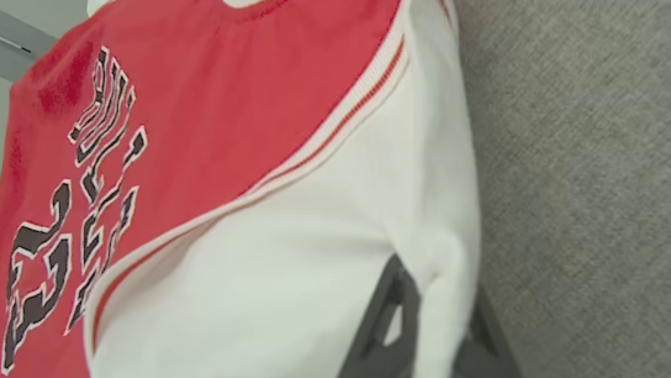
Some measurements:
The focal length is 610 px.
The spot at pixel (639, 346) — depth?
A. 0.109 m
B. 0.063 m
A
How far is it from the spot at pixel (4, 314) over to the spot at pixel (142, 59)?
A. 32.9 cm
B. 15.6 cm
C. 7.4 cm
B
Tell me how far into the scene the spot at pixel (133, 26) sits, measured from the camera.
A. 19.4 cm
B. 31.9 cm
B
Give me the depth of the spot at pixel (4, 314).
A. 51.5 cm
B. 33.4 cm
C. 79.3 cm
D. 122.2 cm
B
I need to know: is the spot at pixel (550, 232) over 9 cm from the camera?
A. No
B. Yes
B
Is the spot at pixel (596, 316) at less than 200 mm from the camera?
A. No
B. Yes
B
